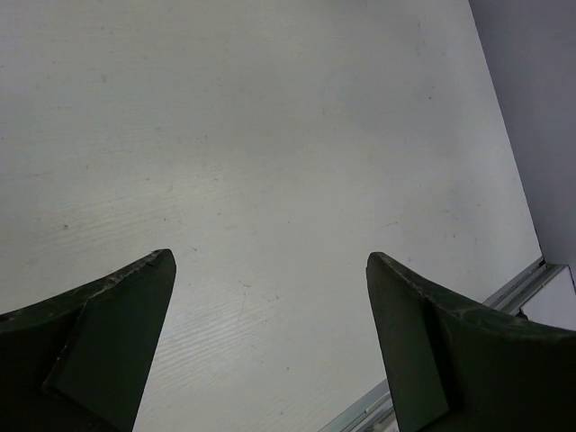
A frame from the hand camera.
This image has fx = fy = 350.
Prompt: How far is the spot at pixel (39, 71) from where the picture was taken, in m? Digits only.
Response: 0.246

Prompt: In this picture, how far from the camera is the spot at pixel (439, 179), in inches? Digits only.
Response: 18.8

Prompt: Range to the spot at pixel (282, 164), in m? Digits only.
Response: 0.345

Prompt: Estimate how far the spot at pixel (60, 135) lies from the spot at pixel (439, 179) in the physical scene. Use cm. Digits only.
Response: 43.7

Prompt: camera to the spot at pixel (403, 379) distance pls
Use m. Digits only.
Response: 0.105

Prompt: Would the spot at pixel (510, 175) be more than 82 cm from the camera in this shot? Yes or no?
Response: no

